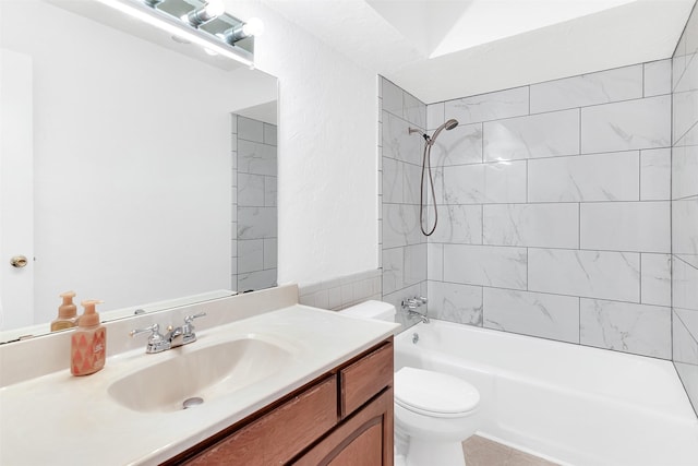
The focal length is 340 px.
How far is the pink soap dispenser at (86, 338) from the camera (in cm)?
86.7
